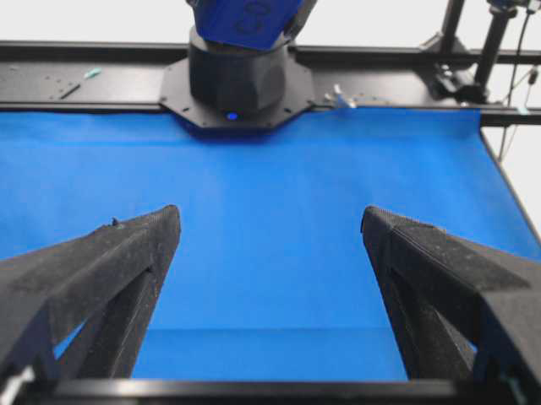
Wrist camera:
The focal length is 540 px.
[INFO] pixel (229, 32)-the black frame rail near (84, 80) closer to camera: Pixel (229, 32).
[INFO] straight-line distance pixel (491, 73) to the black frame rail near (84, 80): 0.587 metres.
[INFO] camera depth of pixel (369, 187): 0.610 metres.
